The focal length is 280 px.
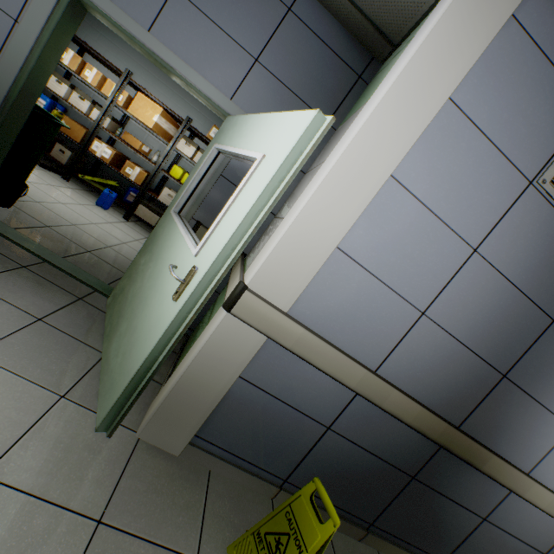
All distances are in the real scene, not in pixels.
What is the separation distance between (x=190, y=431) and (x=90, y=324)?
1270 millimetres

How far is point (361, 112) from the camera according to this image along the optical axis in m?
1.62

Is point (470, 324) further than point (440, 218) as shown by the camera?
Yes

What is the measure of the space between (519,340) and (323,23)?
296 cm

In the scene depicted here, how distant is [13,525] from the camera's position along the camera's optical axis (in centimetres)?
105

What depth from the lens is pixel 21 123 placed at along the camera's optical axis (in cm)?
247

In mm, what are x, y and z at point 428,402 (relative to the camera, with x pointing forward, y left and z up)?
(1895, -1039, -861)

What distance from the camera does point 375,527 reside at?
209 cm

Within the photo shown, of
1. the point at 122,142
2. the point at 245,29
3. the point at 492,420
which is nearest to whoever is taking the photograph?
the point at 492,420

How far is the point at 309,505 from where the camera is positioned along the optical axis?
1340mm

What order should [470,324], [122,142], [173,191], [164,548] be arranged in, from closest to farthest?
[164,548]
[470,324]
[122,142]
[173,191]

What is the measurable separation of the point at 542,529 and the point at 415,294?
8.13ft

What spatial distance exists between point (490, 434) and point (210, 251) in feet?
7.75

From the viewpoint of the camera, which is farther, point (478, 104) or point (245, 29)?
point (245, 29)

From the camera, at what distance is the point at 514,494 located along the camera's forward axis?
2178mm

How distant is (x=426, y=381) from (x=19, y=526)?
2.15 meters

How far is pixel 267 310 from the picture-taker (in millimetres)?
1567

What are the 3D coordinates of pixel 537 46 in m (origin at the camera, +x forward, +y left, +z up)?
(1.46, -1.38, 1.22)

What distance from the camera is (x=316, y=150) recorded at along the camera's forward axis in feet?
8.67

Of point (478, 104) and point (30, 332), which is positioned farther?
point (30, 332)

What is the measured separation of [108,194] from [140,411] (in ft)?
14.7

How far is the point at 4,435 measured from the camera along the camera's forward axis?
50.1 inches

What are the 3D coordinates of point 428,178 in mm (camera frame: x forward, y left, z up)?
(1556, -848, 552)
